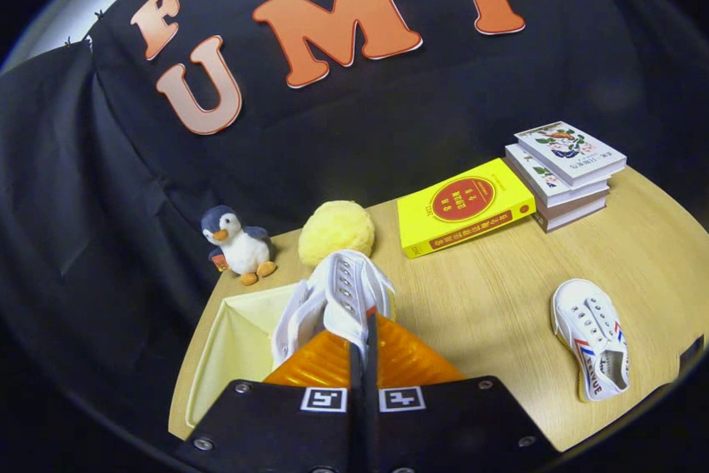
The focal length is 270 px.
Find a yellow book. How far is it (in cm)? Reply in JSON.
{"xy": [465, 207], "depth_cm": 48.9}
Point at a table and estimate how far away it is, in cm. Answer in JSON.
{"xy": [495, 284], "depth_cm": 38.1}
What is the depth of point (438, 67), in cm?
59.0
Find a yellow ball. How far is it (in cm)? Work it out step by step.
Location: (336, 227)
Edge pixels: (298, 241), (373, 223)
Size in the image = √((373 - 298)² + (241 - 223)²) = 77 px
Physical size ≈ 15.0 cm
Distance = focal length · physical size / size in the image = 270 · 15.0 / 77 = 52.6 cm
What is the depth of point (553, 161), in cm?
43.6
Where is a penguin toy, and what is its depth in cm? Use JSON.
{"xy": [236, 241], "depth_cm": 59.4}
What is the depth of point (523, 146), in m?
0.56
